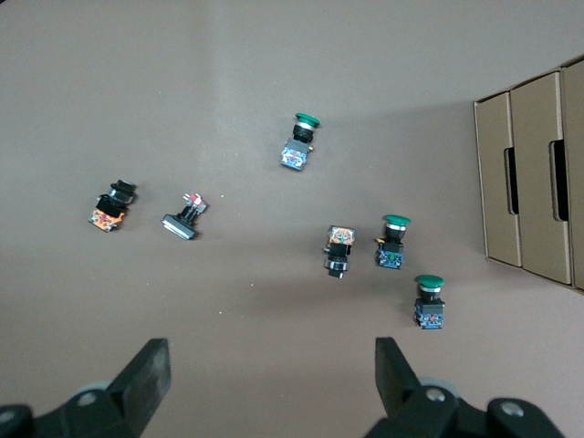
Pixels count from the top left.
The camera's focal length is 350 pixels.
Operator: checking depth order, pixel [170, 211] or pixel [50, 418] nearer the camera?
Robot: pixel [50, 418]
Operator: What's the distance from my viewpoint to pixel [322, 46] in m? Roughly is fine.
Robot: 0.52 meters
Operator: How far does pixel [216, 197] lie from the point of view of this shot in m? Roughly is fine.
Robot: 0.54 meters
Operator: how about pixel [366, 386], is it farther than 0.3 meters from the camera
Robot: yes
Operator: Check if pixel [507, 420] is closer to camera than pixel [508, 162].
Robot: yes
